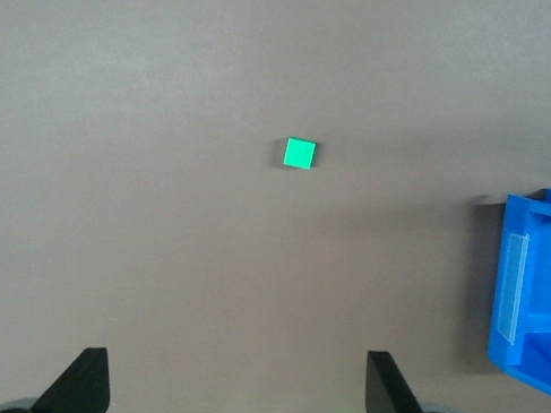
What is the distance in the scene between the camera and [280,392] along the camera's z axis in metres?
0.691

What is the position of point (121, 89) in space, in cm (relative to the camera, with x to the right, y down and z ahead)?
(-21.0, -15.9, 59.4)

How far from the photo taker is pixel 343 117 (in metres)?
0.596

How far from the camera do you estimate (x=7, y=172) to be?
2.045 feet

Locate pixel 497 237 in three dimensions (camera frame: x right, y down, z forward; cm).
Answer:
(31.5, 4.4, 62.6)

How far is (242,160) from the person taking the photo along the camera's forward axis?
0.611m

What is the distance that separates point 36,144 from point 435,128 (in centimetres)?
55.4

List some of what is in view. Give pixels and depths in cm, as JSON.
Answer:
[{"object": "green cube", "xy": [299, 153], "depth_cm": 57.7}]

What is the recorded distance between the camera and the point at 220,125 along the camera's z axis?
602mm

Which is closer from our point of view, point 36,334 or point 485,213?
point 485,213

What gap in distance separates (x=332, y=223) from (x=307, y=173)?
0.080m

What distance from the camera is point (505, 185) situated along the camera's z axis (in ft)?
1.999

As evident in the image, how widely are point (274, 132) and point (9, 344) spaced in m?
0.539

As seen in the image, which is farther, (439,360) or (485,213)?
(439,360)

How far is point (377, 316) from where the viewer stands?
0.658 m

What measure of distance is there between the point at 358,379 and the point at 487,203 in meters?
0.329

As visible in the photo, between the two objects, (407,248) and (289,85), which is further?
(407,248)

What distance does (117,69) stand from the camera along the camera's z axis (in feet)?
1.929
